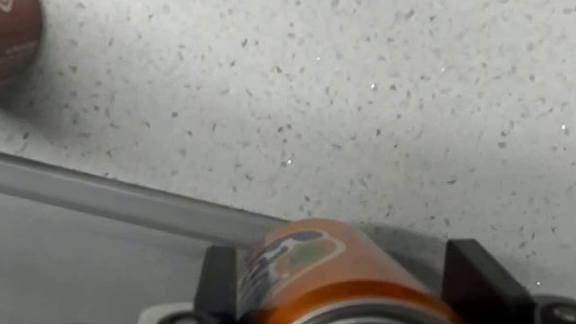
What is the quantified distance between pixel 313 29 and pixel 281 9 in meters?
0.014

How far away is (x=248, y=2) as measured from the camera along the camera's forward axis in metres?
0.256

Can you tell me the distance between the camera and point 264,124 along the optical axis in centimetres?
26.8

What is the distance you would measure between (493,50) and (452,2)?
2.4cm

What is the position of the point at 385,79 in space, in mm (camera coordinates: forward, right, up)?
(265, 37, 32)

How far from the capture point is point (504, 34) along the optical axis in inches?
10.34

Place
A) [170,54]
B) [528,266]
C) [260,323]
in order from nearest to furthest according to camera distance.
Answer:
[260,323] → [170,54] → [528,266]

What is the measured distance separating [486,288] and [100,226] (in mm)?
179

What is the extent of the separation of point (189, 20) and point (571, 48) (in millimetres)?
145

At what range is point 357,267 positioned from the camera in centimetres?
14.3

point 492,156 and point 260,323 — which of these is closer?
point 260,323

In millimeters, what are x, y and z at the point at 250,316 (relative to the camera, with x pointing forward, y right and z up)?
(140, -8, -33)

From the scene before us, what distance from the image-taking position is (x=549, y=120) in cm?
27.2

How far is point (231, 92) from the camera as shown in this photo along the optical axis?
10.41 inches

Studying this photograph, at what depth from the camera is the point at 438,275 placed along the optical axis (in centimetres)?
28.4

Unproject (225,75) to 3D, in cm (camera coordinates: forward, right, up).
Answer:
(26.3, -2.5, 3.4)

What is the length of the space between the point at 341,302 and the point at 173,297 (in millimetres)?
171

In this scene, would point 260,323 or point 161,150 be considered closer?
point 260,323

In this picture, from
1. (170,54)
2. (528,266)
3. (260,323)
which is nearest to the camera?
(260,323)

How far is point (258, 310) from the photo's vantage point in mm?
139

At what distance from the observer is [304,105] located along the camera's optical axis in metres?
0.267

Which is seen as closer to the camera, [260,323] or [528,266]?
[260,323]

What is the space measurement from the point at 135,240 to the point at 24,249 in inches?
1.95
